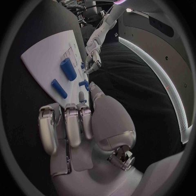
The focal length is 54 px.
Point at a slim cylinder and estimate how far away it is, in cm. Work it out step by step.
Pixel: (59, 88)
Opposite edges: (52, 80), (66, 98)
Size in the image = √((66 - 52)² + (98 - 80)²) = 23 px
Physical size ≈ 4.9 cm
Distance from the camera = focal length · physical size / size in the image = 54 · 4.9 / 23 = 11.5 cm
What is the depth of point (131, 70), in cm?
95.0
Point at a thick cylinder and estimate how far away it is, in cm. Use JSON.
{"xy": [68, 68], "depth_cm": 14.0}
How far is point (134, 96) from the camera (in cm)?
70.3
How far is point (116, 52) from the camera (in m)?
1.32
